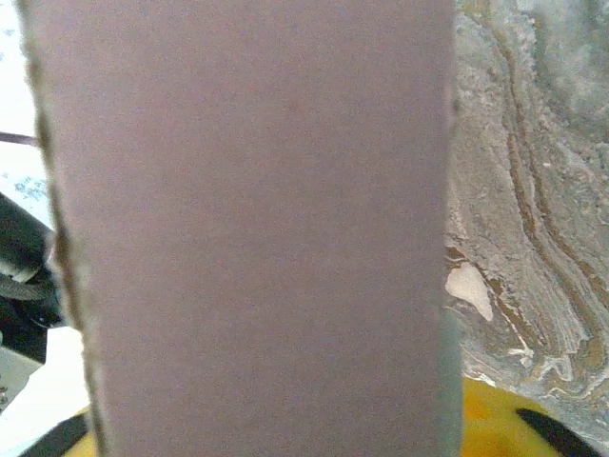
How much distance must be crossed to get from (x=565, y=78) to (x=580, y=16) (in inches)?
0.52

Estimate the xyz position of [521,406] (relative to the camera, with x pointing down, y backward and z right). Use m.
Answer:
(0.031, -0.063, 0.037)

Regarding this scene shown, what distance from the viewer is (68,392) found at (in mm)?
618

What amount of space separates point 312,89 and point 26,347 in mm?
323

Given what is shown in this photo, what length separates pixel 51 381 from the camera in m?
0.604

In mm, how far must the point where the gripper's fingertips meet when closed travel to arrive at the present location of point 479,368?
84

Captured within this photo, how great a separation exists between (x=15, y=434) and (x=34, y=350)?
50.6 centimetres

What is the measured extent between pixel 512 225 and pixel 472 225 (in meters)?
0.015

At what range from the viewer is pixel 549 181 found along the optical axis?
100 millimetres

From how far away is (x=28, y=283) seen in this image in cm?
25.9

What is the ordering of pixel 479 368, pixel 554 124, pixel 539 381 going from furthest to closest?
pixel 479 368
pixel 539 381
pixel 554 124

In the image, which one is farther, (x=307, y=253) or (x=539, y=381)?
(x=539, y=381)

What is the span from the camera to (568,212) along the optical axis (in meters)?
0.098

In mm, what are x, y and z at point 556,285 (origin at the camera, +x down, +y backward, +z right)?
(16, -106, 72)

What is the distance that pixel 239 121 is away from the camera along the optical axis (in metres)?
0.047

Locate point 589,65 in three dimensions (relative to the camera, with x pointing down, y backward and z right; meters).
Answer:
(-0.038, -0.086, 0.066)

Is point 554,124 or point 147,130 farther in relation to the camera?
point 554,124

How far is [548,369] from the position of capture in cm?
11.5

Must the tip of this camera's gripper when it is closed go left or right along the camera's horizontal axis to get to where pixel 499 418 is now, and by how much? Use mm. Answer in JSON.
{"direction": "right", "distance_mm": 30}

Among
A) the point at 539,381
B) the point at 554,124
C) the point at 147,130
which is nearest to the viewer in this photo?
the point at 147,130

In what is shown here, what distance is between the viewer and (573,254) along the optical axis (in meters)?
0.099

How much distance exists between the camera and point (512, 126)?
0.106 meters

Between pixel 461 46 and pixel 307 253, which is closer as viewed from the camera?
pixel 307 253

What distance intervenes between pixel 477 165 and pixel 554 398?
78 mm

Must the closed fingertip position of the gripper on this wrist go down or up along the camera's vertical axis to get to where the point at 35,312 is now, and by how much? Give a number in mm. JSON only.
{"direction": "down", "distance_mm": 27}

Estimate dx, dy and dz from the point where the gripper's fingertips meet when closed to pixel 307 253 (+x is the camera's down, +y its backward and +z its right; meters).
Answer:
(-0.032, 0.042, -0.001)
